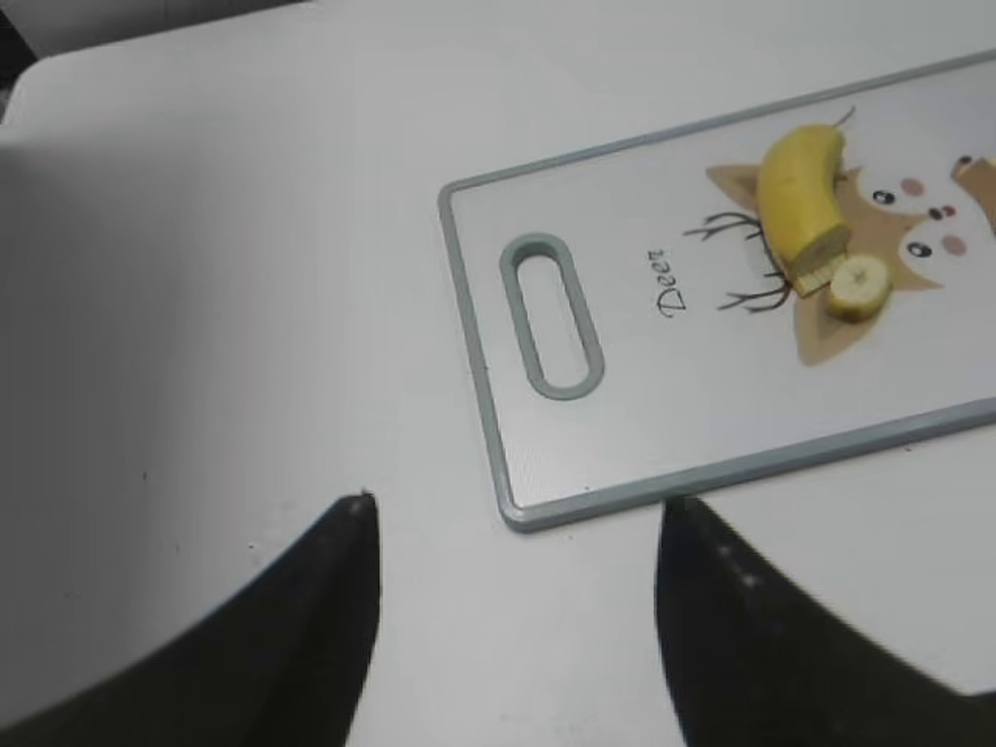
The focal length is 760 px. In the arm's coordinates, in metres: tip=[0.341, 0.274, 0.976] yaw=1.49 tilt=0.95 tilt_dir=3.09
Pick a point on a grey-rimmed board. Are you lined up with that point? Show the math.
Grey-rimmed board: at (537, 515)
Spot straight below the gripper: (522, 741)
Gap right in the picture ≈ 0.007 m
Gap up in the picture ≈ 0.087 m
Picture right, in the arm's axes = (cos(yaw), sin(yaw)) = (cos(1.49), sin(1.49)) = (0.081, 0.997)
Picture up, in the arm's axes = (-sin(yaw), cos(yaw)) = (-0.997, 0.081)
Move = gap right × picture right + gap up × picture up = 0.007 × (0.081, 0.997) + 0.087 × (-0.997, 0.081) = (-0.086, 0.014) m
Goal = tip + move = (0.341, 0.274) + (-0.086, 0.014) = (0.255, 0.288) m
Length of the move = √((-0.086)² + 0.014²) = 0.087 m
Lined up (within 0.02 m)? 0.087 ≥ 0.02, so no
